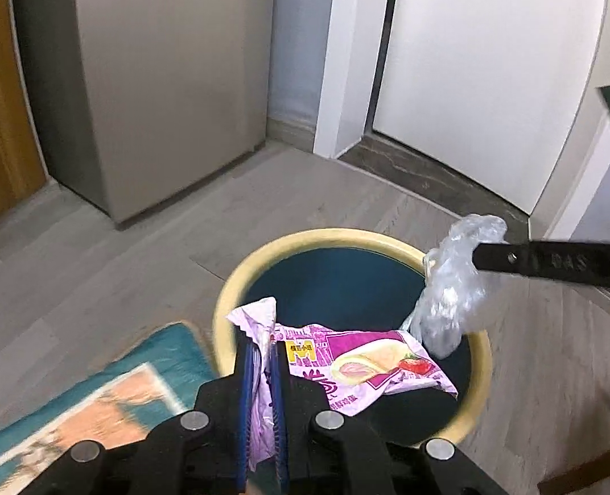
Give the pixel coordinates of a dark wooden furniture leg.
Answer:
(585,478)

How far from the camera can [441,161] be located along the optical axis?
122.6cm

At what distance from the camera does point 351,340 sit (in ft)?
0.511

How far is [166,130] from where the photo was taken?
0.708m

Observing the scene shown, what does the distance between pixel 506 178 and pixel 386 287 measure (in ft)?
3.162

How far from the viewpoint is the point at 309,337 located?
151mm

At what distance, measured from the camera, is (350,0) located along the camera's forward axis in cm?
77.0

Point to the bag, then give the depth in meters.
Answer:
(454,290), 0.228 meters

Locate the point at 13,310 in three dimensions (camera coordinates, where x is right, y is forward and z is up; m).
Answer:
(-0.587, 0.520, -0.120)

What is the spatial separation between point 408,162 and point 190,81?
0.792 meters

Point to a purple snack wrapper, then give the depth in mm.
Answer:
[358, 358], 148 mm

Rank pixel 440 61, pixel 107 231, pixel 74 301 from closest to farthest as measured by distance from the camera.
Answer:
pixel 74 301
pixel 107 231
pixel 440 61

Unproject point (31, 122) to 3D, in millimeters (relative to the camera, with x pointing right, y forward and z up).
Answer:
(-629, 599, 313)

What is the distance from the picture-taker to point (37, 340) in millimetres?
491

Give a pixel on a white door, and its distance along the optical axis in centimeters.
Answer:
(494, 23), 83.5 centimeters

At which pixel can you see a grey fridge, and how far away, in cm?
[164,57], 60.4 cm

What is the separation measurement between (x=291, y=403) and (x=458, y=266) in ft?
0.597

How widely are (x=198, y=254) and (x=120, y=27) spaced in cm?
49.4

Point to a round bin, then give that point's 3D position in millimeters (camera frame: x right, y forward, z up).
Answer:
(483, 353), at (173, 293, -96)

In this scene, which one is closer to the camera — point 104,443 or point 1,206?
point 104,443

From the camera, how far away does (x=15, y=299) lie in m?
0.539

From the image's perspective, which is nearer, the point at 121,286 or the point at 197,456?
the point at 197,456

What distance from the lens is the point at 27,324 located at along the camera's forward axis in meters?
0.506
